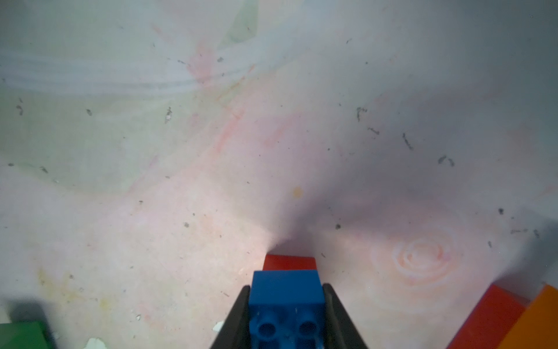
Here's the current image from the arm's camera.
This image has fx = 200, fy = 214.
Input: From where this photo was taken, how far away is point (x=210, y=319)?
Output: 14 centimeters from the camera.
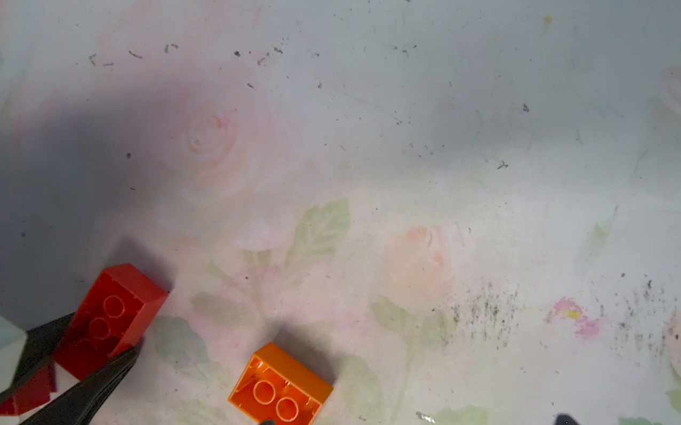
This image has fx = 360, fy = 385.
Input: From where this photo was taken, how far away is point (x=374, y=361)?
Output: 22 centimeters from the camera.
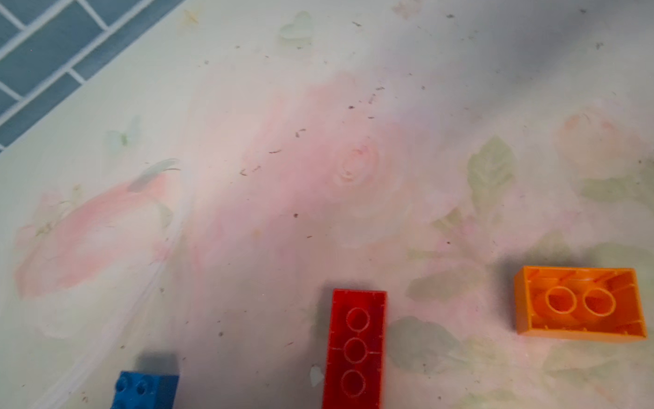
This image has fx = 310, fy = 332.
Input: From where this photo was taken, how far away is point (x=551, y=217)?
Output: 19 centimeters from the camera.
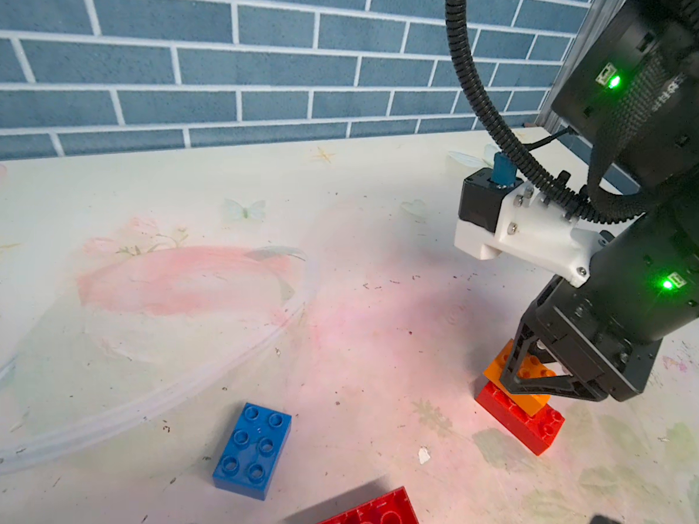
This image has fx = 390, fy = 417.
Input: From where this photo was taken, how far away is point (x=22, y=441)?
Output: 25 centimeters from the camera.
